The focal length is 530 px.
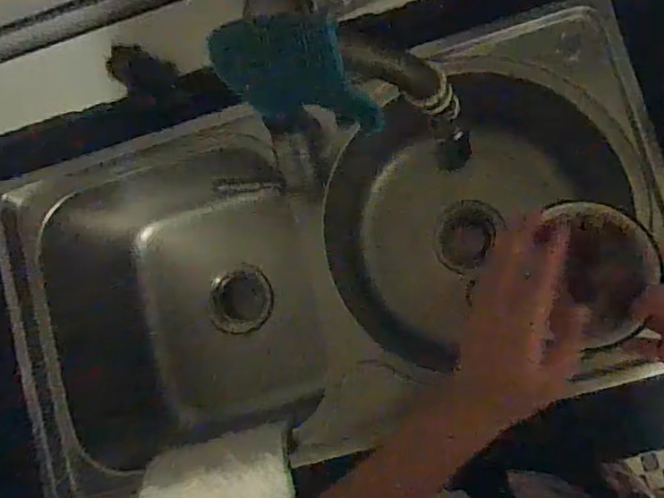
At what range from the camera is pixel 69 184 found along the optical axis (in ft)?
2.371

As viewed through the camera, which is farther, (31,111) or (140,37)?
(31,111)

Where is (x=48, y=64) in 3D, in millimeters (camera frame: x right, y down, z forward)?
(-469, -308, 933)

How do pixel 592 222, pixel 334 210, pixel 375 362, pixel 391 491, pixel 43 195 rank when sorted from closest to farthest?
pixel 592 222 < pixel 391 491 < pixel 375 362 < pixel 43 195 < pixel 334 210

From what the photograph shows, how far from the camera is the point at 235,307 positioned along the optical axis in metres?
0.883

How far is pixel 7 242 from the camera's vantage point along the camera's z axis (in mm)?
705

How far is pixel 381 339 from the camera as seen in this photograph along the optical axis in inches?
30.87

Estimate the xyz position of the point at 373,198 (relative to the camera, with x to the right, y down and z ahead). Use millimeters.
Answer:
(64, -75, 786)

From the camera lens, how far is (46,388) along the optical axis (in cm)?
69.4

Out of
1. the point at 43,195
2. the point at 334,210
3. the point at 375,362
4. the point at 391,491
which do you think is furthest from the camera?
the point at 334,210

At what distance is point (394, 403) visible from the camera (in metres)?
0.557

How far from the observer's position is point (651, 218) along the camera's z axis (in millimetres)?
544

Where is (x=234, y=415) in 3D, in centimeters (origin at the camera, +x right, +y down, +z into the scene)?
(-14.3, 25.1, 82.5)

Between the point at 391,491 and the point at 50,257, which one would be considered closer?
the point at 391,491

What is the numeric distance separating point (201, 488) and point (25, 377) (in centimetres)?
26.5

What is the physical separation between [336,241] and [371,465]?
386 mm

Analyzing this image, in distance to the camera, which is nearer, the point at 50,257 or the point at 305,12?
the point at 305,12

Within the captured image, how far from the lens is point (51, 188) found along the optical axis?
0.707 meters

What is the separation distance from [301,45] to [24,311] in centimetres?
47.6

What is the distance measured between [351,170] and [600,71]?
1.181ft

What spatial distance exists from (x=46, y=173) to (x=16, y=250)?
0.340ft

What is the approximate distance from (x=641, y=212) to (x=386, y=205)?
0.347 metres

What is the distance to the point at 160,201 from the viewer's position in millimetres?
823
